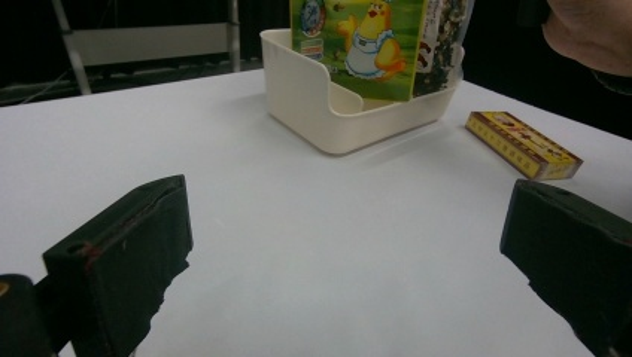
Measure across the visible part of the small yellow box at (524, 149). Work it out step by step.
Physical size ≈ 13.0 cm
Edge pixels: (470, 114), (568, 177)
Size in the image = sqrt((568 - 470)^2 + (177 - 114)^2) = 117 px
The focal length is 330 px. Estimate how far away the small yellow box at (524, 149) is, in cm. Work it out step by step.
Depth = focal length * physical size / size in the image = 330 * 13.0 / 117 = 36.7 cm
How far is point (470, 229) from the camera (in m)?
0.268
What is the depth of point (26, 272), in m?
0.189
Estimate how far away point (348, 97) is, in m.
0.316
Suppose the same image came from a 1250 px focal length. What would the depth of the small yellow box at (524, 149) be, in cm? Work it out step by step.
Depth = focal length * physical size / size in the image = 1250 * 13.0 / 117 = 138.9 cm
